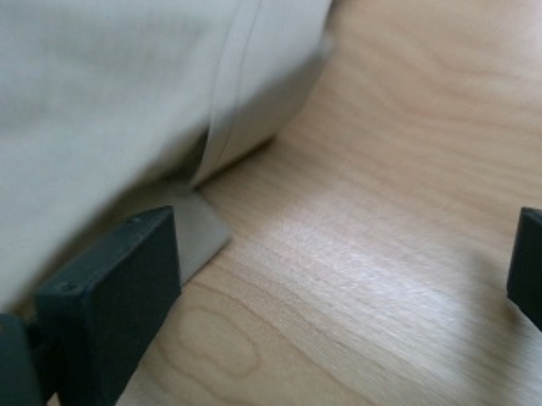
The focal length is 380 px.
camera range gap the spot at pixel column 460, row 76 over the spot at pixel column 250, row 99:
4.2 cm
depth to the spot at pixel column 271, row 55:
9.2 cm
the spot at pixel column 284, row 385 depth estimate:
9.4 cm
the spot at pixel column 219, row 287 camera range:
10.8 cm
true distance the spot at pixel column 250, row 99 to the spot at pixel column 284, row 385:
7.0 cm
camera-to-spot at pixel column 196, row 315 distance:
10.6 cm
